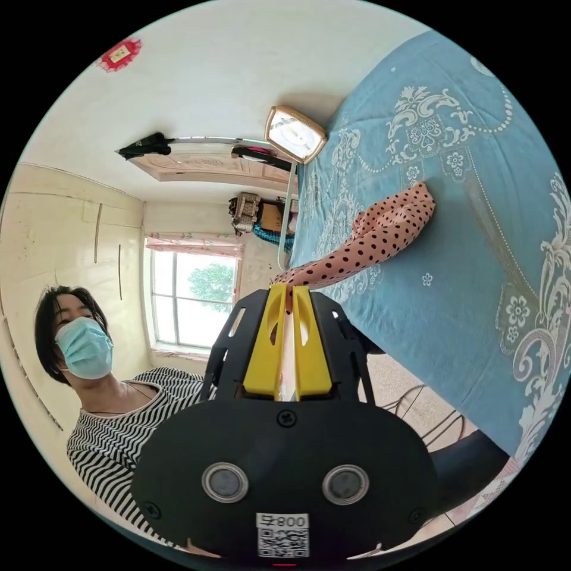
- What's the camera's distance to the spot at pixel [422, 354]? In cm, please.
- about 26.8 centimeters
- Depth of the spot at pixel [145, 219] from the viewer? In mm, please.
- about 3152 millimeters
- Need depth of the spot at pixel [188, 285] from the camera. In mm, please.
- about 4065 millimeters
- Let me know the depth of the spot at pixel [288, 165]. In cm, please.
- about 136.9 centimeters
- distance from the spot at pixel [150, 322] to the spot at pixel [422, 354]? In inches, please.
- about 233.3 inches
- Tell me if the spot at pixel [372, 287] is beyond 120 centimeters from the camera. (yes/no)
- no
